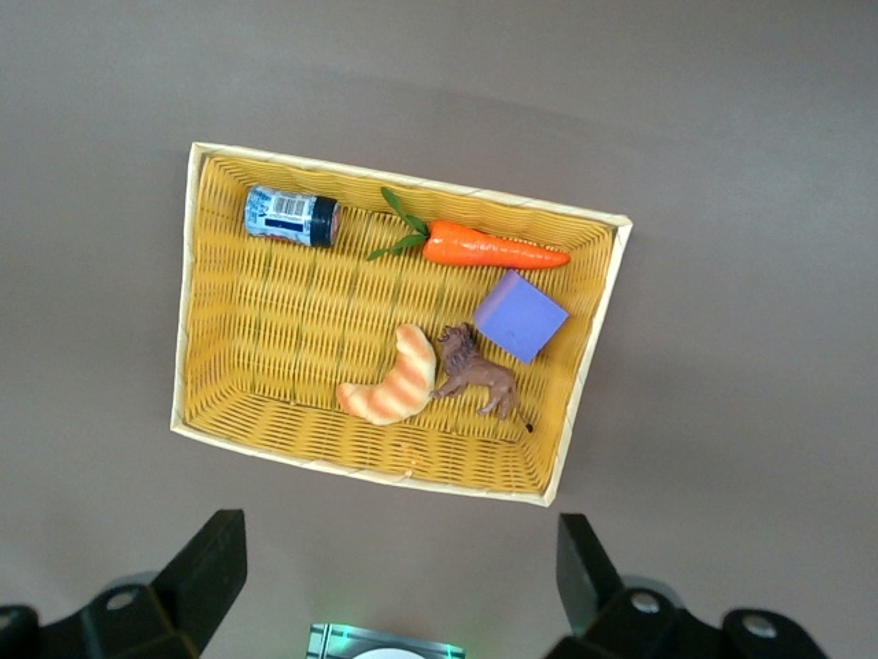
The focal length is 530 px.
* **in-plane offset from the gripper's centerline to the basket at (284, 321):** Left by 150 millimeters, then up by 24 millimeters
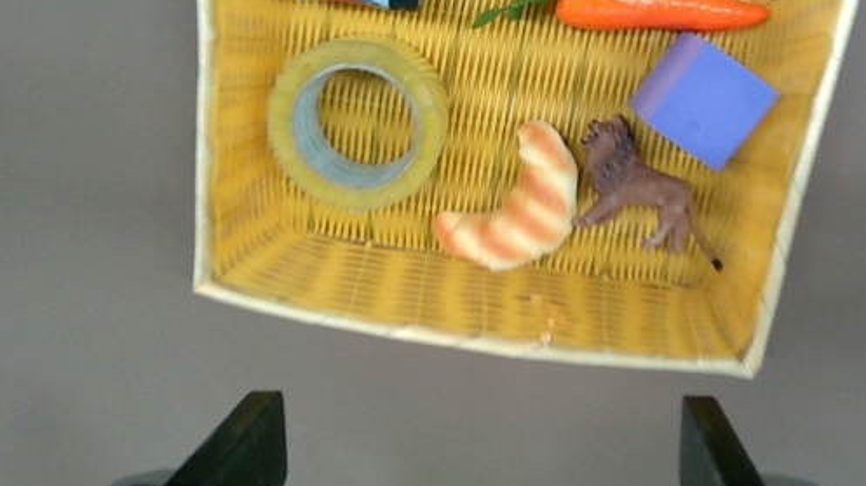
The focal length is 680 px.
* **in-plane offset from the gripper's centerline to the tape at (352, 185):** Left by 107 millimeters, then up by 14 millimeters
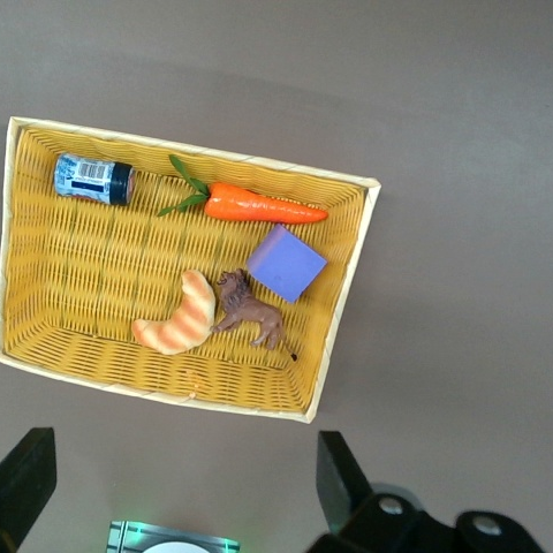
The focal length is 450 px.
* **in-plane offset from the gripper's centerline to the basket at (88, 267):** Left by 150 millimeters, then up by 27 millimeters
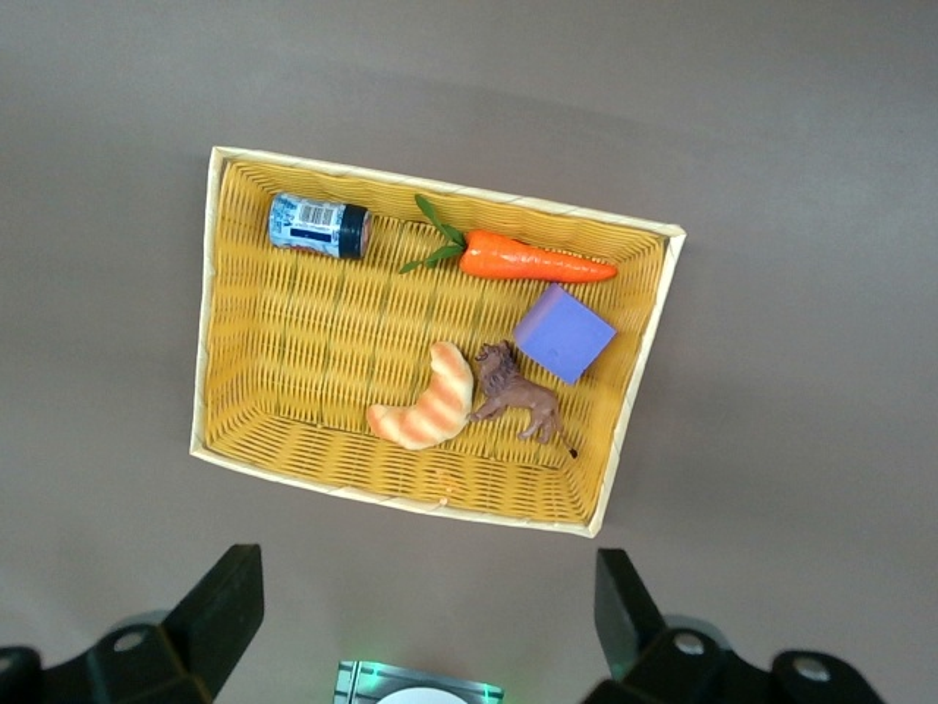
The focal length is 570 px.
* **in-plane offset from the gripper's centerline to the basket at (311, 338):** Left by 143 millimeters, then up by 30 millimeters
